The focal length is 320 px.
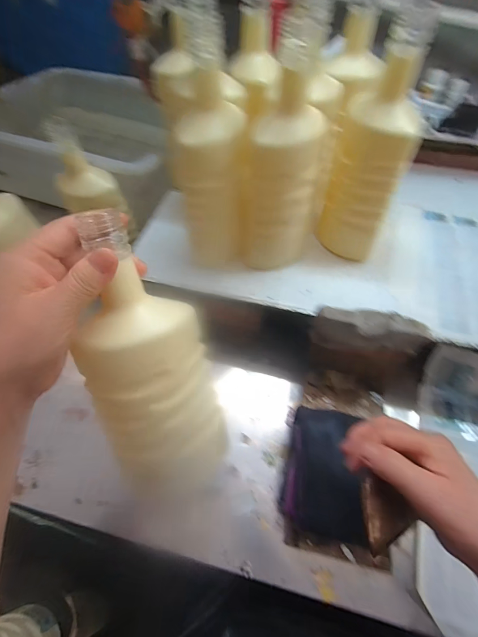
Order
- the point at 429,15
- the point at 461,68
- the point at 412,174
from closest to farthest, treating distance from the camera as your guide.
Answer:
the point at 429,15 < the point at 412,174 < the point at 461,68

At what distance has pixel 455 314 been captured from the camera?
39.9cm

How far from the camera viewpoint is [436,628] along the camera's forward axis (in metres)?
0.336

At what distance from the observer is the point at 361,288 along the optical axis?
421 millimetres

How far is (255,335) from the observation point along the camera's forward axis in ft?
1.726

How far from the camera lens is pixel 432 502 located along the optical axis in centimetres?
23.0

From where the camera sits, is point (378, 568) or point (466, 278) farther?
point (466, 278)

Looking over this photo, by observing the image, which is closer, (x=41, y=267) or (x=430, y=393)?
(x=41, y=267)

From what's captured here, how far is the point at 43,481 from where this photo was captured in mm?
421

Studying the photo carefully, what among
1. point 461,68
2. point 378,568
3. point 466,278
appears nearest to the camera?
point 378,568

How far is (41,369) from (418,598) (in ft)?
1.450

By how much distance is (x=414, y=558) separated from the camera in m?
0.364

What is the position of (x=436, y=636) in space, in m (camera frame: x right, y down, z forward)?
(0.202, 0.325, 0.332)

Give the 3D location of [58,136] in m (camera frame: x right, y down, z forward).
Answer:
(-0.240, -0.243, 0.418)

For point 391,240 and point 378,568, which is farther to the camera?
point 391,240

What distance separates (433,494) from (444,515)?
0.014 metres

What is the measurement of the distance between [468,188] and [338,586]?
0.635 meters

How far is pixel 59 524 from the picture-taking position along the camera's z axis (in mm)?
395

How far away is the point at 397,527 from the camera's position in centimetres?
26.4

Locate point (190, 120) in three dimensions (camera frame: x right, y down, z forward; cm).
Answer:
(-4.9, -20.0, 32.0)

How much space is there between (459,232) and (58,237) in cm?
52.5

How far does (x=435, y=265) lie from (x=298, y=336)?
0.696 feet
